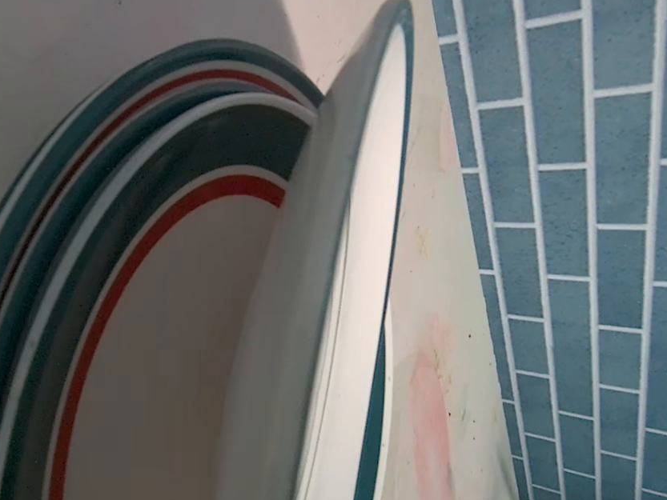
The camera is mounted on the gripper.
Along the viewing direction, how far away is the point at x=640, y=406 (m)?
0.667m
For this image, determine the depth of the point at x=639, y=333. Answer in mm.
597mm
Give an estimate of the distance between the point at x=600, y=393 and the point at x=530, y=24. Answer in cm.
41.3cm
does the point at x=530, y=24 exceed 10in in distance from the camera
Yep
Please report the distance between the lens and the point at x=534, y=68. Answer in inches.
17.7in
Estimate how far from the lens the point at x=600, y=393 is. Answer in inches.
26.6in
